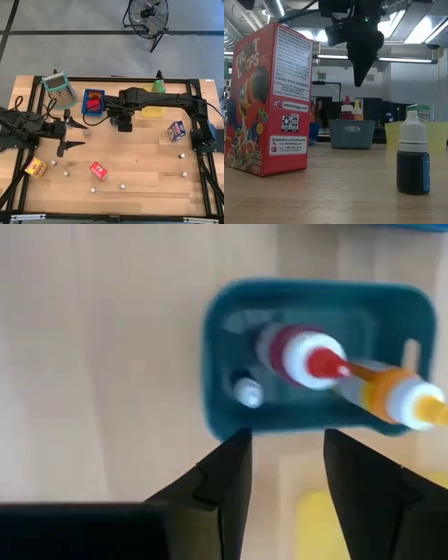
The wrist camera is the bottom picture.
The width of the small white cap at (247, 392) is 0.023 metres.
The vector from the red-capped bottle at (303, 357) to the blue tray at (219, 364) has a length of 0.102 metres.
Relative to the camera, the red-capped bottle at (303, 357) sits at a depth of 0.146 metres.
